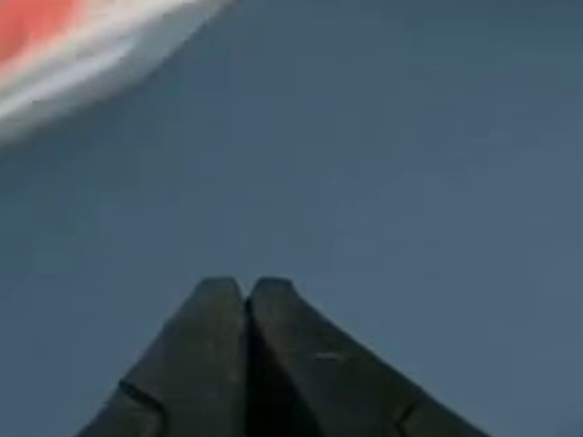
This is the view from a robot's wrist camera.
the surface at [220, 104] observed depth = 21.0 centimeters
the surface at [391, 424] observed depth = 7.2 centimeters
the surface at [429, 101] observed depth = 22.4 centimeters
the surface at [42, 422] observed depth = 18.9 centimeters
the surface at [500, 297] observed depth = 22.2 centimeters
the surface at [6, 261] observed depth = 19.2 centimeters
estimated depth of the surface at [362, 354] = 8.6 centimeters
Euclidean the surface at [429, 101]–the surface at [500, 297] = 5.0 centimeters
